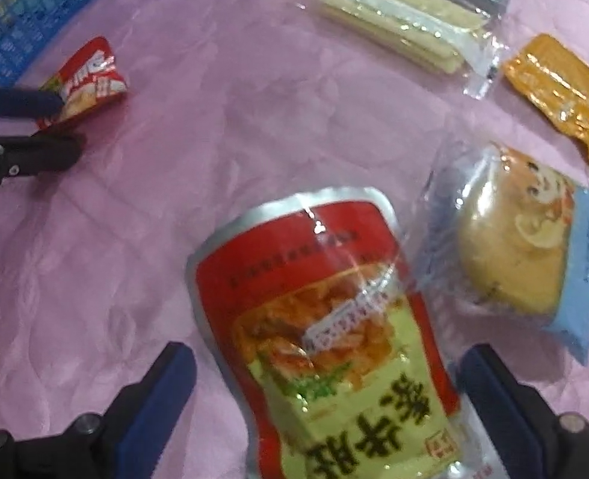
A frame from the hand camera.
Which has the larger depth value, the spot at pixel (562, 60) or the spot at pixel (192, 14)? Of the two, the spot at pixel (562, 60) and the spot at pixel (192, 14), the farther is the spot at pixel (192, 14).
Quick one: depth of the spot at pixel (185, 419), in inches? The picture puts the spot at pixel (185, 419) at a depth of 4 inches.
How far is the spot at pixel (185, 419) located from the spot at pixel (62, 243), in inches? The estimated distance from the spot at pixel (62, 243) to the spot at pixel (185, 419) is 3 inches.
